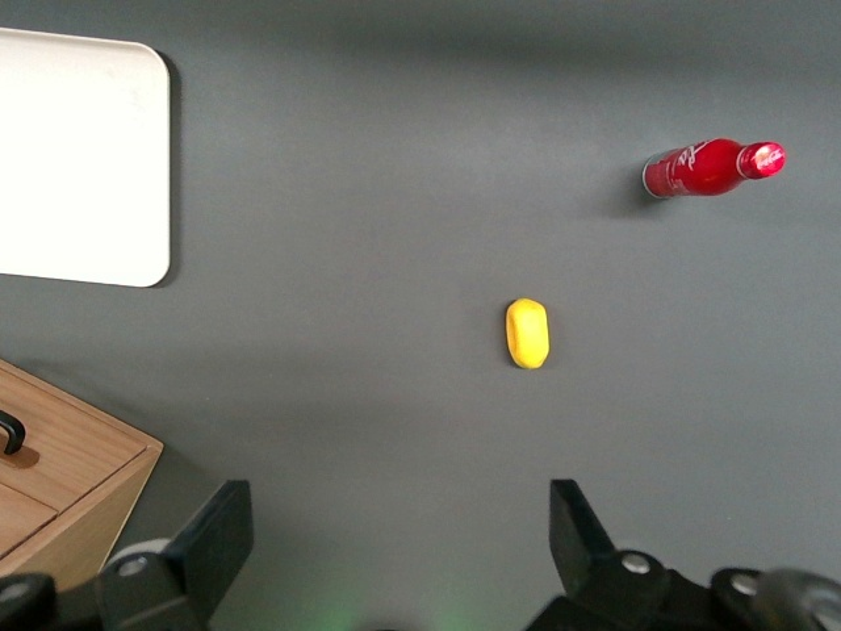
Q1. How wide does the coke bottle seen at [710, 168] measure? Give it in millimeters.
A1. roughly 49 mm

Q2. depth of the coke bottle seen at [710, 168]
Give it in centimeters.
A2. The depth is 44.7 cm.

